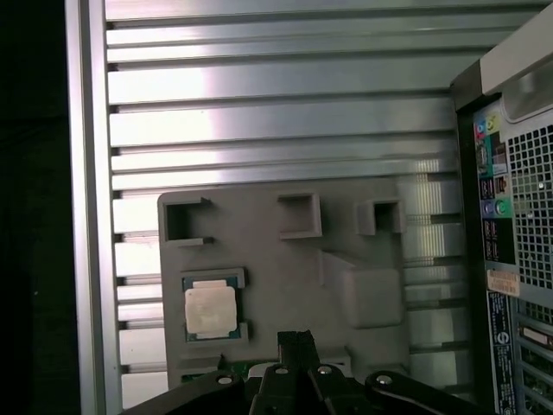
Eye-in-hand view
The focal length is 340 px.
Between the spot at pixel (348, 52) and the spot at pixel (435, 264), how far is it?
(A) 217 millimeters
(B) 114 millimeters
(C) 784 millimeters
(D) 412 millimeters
A
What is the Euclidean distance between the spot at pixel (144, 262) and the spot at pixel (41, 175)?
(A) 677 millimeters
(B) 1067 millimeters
B
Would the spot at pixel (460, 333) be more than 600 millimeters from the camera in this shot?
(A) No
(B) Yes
A
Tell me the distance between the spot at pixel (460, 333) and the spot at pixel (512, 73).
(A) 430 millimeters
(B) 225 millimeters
B
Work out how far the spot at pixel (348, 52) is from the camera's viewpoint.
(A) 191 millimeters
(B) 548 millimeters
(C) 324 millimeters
C
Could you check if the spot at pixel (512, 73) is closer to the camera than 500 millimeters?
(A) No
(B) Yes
B
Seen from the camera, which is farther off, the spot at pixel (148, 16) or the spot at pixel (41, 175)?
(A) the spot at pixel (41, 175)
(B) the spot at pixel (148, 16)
A
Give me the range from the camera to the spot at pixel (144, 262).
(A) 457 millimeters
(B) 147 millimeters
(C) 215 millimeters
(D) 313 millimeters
D
